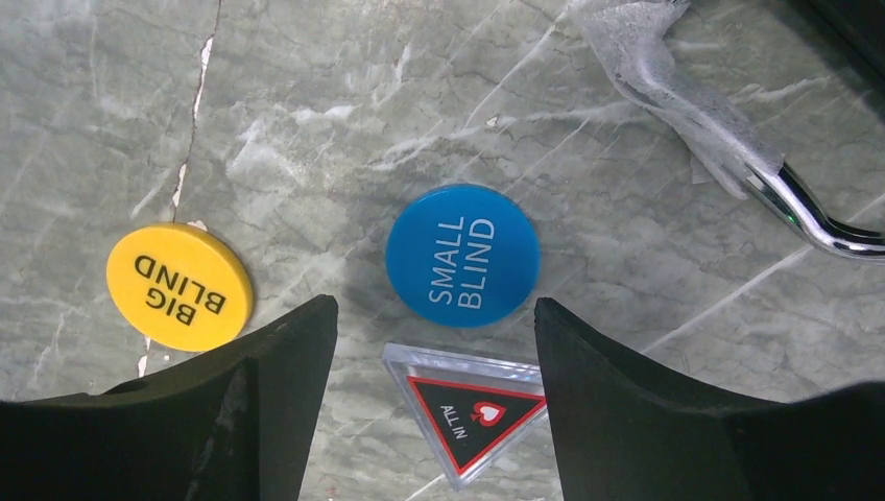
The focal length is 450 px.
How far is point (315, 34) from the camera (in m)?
0.127
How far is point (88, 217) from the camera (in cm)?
15.5
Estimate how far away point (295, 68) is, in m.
0.131
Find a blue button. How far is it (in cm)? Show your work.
Position in the image: (462, 244)
Opposite edges: (386, 256), (539, 256)
Span in pixels = 539 − 386 = 153 px
True span ≈ 5.0 cm
Depth = focal length × true span ÷ span in pixels = 450 × 5.0 ÷ 153 = 14.7 cm
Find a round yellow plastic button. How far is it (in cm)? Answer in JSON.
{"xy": [180, 286], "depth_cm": 15.8}
